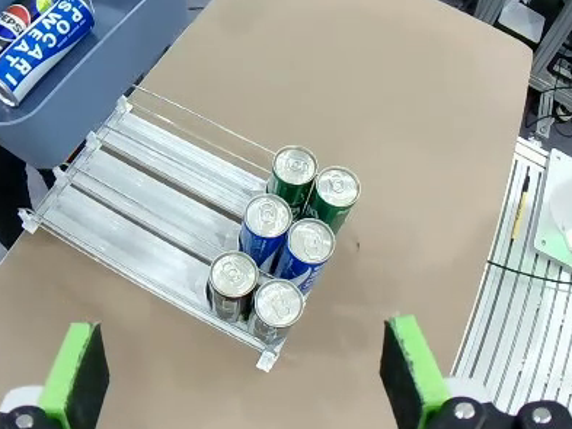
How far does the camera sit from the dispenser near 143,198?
About 69.6 cm from the camera.
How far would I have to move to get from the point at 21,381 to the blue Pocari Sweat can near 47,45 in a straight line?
Somewhere around 40.8 cm.
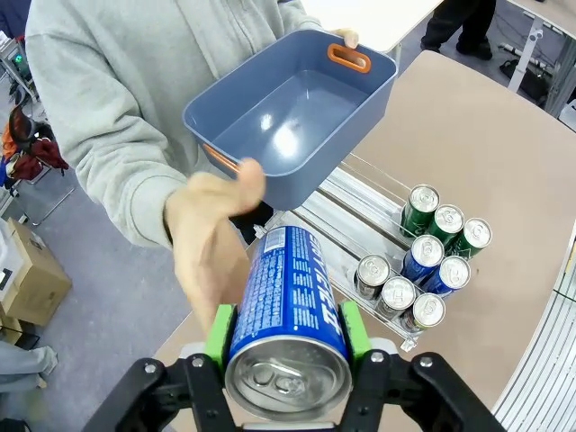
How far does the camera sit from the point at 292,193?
About 40.6 cm from the camera.
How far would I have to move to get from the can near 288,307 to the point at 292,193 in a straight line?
Somewhere around 29.5 cm.
